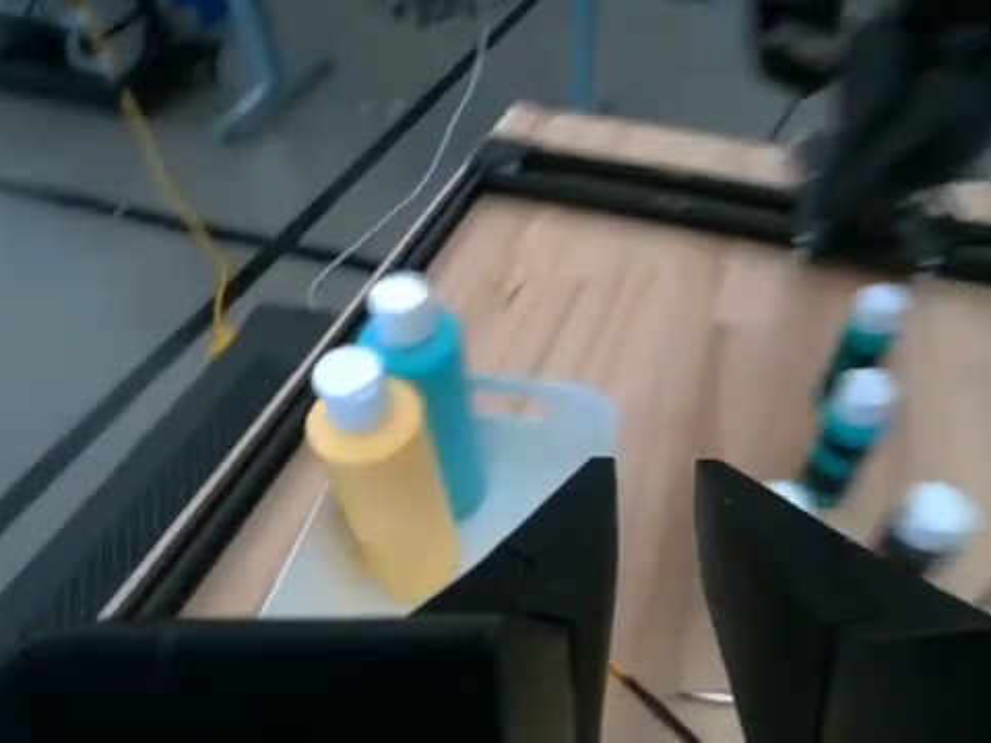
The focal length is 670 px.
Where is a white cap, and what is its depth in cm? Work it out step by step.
Location: (352, 370)
Endpoints: (334, 349), (373, 426)
Size in pixels = √((373 − 334)² + (426 − 349)²) = 86 px
Physical size ≈ 3.6 cm
Depth = focal length × physical size / size in pixels = 670 × 3.6 / 86 = 28.0 cm
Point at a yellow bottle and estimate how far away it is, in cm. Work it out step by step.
Location: (370, 440)
Endpoints: (334, 495), (432, 451)
Size in pixels = √((432 − 334)² + (495 − 451)²) = 107 px
Physical size ≈ 4.5 cm
Depth = focal length × physical size / size in pixels = 670 × 4.5 / 107 = 28.2 cm
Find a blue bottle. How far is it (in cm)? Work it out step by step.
Location: (855, 420)
Endpoints: (821, 424), (871, 449)
Size in pixels = √((871 − 821)² + (449 − 424)²) = 56 px
Physical size ≈ 3.0 cm
Depth = focal length × physical size / size in pixels = 670 × 3.0 / 56 = 35.9 cm
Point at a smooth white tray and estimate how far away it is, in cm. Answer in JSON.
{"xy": [539, 446], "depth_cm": 45.1}
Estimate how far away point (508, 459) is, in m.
0.44
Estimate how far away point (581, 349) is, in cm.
51.7
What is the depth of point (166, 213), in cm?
205.9
